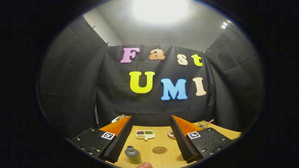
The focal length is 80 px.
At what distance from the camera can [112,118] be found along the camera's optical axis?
2.582ft

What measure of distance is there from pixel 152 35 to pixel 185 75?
1.798m

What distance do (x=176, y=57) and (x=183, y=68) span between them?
0.810ft

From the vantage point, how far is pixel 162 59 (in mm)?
1043

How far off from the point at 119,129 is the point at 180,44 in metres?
2.634

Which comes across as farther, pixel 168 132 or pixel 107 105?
pixel 107 105

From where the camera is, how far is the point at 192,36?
1535mm

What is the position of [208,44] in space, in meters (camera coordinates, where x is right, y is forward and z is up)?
(1.907, 1.627, 1.654)

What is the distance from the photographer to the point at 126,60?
0.988m

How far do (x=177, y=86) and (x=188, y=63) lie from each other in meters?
0.501

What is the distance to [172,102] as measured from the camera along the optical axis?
88.2cm

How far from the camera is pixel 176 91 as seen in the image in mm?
924

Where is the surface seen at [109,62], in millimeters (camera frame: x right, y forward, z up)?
(-613, 938, 406)

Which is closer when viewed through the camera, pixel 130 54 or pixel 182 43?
pixel 130 54

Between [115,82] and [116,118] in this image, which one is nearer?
[116,118]

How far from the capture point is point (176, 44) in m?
1.981

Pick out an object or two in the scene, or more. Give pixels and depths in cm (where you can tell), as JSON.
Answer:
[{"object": "coaster", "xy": [159, 150]}, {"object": "wooden tabletop", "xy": [161, 140], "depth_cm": 44.6}, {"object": "bottle", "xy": [133, 154]}]

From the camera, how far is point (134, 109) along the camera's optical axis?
834mm
